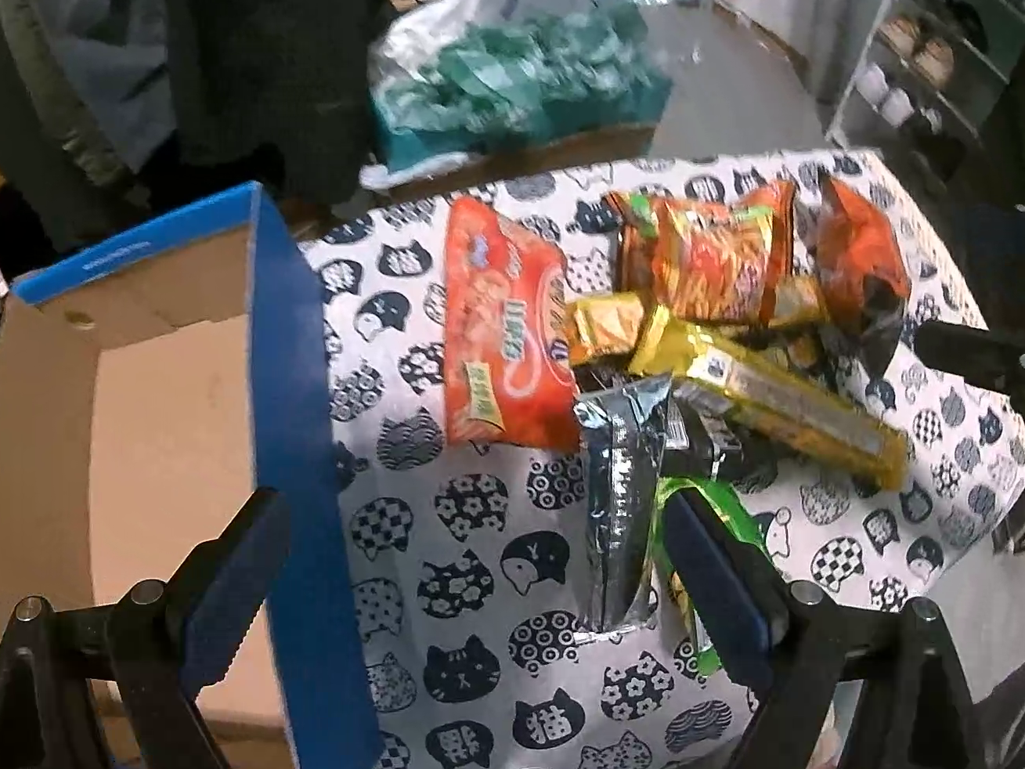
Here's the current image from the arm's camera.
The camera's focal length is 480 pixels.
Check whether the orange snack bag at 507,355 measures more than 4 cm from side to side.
Yes.

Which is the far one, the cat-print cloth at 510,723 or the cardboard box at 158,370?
cardboard box

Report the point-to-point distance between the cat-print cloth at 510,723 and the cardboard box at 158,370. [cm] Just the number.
33.9

